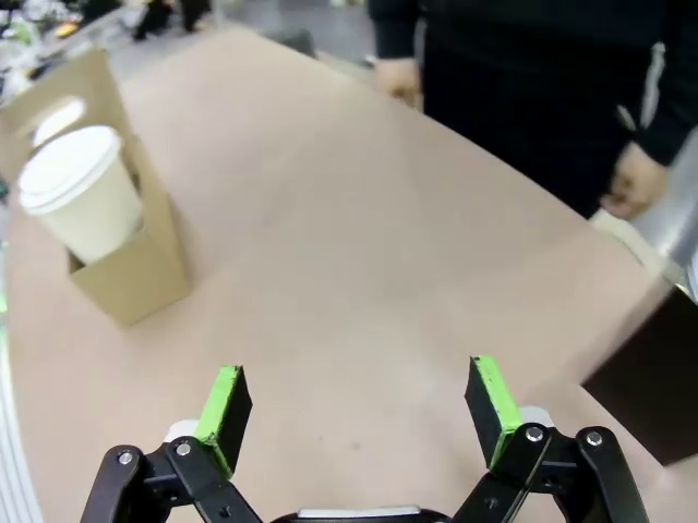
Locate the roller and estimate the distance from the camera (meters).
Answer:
no roller visible
